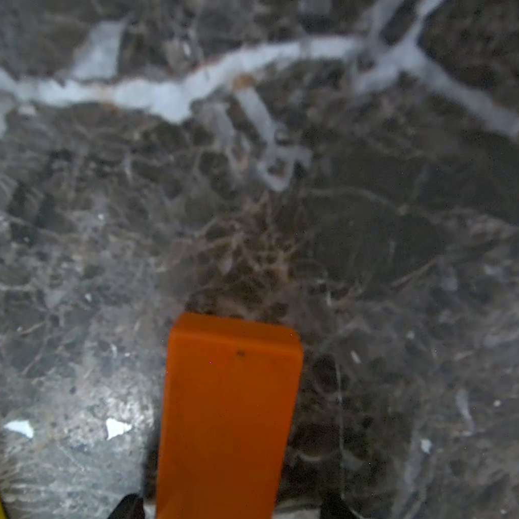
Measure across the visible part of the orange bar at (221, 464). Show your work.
Actual size ≈ 2.8 cm
Opposite edges: (159, 459), (280, 470)
Size in pixels = √((280 - 159)² + (470 - 459)²) = 121 px
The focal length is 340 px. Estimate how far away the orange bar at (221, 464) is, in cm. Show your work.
Depth = focal length · actual size / size in pixels = 340 · 2.8 / 121 = 7.9 cm
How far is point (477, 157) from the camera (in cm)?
7.1
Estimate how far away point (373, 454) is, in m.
0.091
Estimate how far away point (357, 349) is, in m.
0.084
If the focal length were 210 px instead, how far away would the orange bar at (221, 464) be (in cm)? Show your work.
Depth = focal length · actual size / size in pixels = 210 · 2.8 / 121 = 4.9 cm
